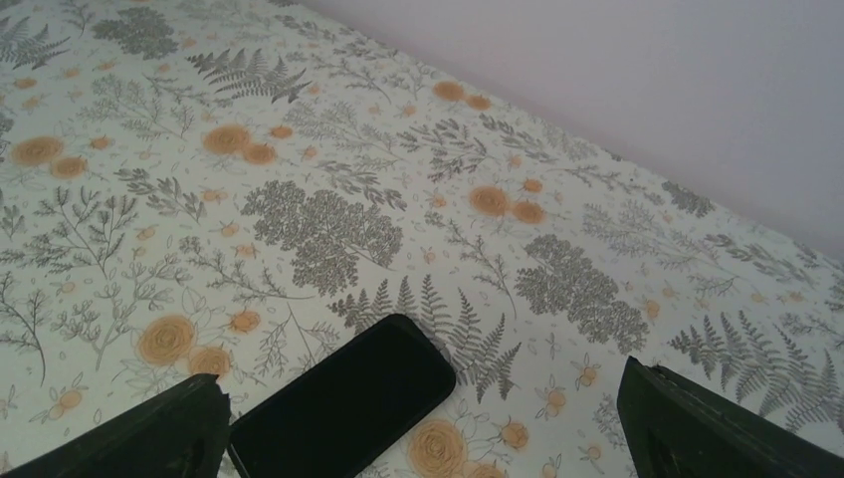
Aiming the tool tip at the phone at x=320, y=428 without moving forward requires 7.4 centimeters to the left and 16.2 centimeters down.
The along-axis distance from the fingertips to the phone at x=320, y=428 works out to 13.0 centimeters.
